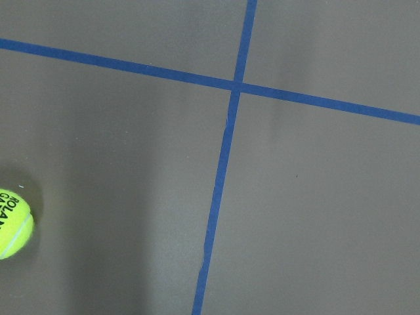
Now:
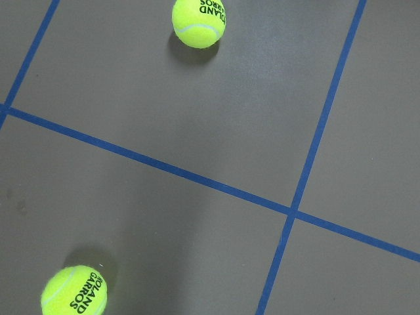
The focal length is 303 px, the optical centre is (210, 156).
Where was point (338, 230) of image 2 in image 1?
[292, 98]
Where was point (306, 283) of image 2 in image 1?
[263, 164]
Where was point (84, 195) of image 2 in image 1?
out of view
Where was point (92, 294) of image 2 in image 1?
[4, 216]
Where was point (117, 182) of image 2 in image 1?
[13, 85]
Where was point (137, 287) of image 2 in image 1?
[70, 202]
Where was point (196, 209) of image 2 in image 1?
[120, 101]
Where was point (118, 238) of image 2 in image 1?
[33, 152]
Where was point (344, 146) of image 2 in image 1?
out of view
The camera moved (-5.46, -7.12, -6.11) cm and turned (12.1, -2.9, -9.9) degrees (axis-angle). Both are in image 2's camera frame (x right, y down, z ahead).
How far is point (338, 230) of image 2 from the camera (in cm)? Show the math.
In image 1: (292, 98)
Lens distortion: small
Without the rotation = (292, 98) rotated by (-12.1, 2.9, 9.9) degrees = (311, 178)
Disparity in y = 178 - 230 = -52 px
Pixels from centre = 178 - 156 = 22 px
Depth = (focal length × move down - pixels from centre × move ahead) / disparity = (303 × (-7.12) - 22 × (-6.11)) / (-52) = (-2157.36 - (-134.42)) / (-52) = -2022.94 / (-52) = 38.9 cm
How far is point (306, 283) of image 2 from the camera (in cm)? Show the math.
In image 1: (263, 164)
Lens distortion: small
Without the rotation = (263, 164) rotated by (-12.1, 2.9, 9.9) degrees = (273, 240)
Disparity in y = 240 - 283 = -43 px
Pixels from centre = 240 - 156 = 84 px
Depth = (focal length × move down - pixels from centre × move ahead) / disparity = (303 × (-7.12) - 84 × (-6.11)) / (-43) = (-2157.36 - (-513.24)) / (-43) = -1644.12 / (-43) = 38.2 cm
